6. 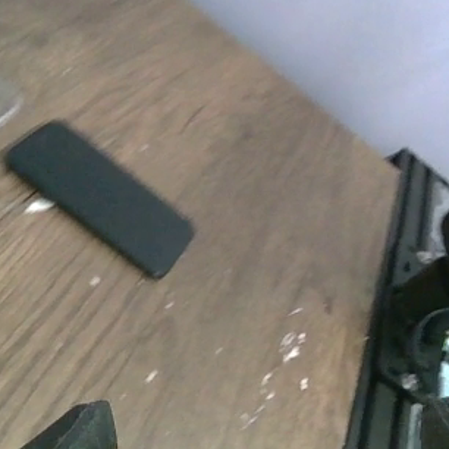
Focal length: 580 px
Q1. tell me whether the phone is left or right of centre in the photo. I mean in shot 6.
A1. left

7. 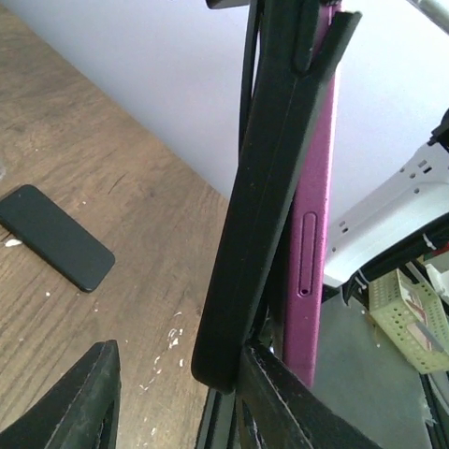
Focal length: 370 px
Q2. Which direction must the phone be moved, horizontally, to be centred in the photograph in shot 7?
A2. right

